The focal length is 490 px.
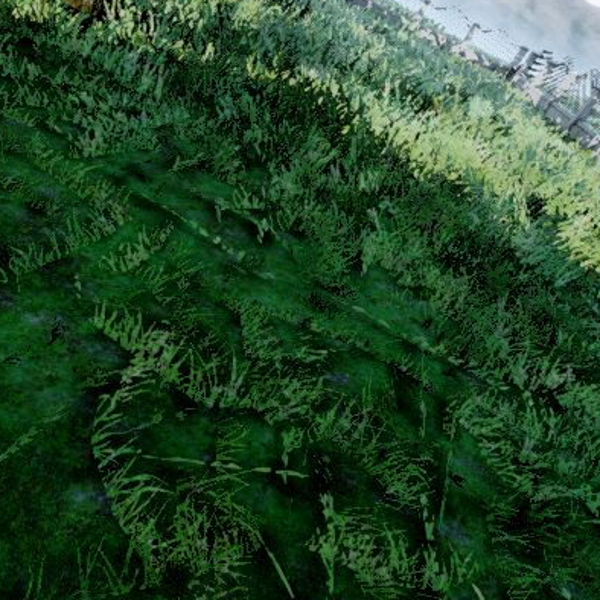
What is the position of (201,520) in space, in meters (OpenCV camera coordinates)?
(-0.51, 1.09, 2.54)

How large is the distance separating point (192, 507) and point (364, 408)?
1.66 meters

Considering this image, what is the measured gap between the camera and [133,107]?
18.5 ft

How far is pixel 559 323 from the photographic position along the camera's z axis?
6.51 meters

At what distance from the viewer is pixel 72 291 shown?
3.34 metres

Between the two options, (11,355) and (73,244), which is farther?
(73,244)

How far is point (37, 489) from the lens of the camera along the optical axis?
2.20 metres

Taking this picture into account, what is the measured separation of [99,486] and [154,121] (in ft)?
15.4

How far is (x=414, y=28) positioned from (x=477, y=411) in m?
31.2

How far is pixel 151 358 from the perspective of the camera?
10.6 feet

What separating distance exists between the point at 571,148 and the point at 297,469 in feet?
61.7

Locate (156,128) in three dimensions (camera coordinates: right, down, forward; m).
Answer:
(-1.84, -2.19, 5.81)

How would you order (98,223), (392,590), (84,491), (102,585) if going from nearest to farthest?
(102,585)
(84,491)
(392,590)
(98,223)

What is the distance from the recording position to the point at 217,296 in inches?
159

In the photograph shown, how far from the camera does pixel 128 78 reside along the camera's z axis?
20.9 ft

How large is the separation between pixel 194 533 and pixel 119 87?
5548 mm

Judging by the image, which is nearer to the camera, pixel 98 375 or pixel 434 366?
pixel 98 375

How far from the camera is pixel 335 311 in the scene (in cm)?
453

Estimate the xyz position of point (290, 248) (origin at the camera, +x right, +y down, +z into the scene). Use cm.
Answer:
(-13, -56, 517)

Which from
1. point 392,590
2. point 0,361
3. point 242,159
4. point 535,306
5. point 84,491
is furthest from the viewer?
point 535,306

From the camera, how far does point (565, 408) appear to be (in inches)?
211

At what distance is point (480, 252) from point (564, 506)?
11.8 ft

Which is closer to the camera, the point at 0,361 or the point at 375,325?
the point at 0,361
